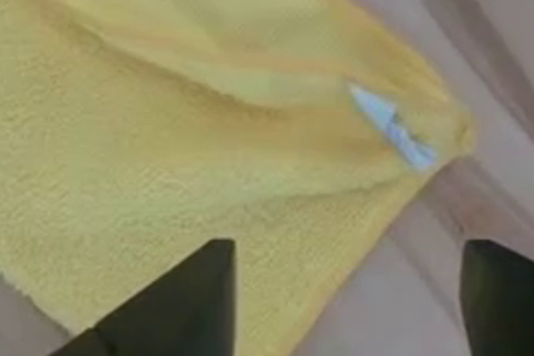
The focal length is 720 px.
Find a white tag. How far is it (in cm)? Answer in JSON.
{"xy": [379, 108], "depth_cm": 25.5}
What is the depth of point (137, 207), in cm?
24.5
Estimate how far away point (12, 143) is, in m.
0.244
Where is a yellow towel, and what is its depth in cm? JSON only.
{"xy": [110, 82], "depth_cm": 24.9}
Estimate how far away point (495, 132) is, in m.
0.258
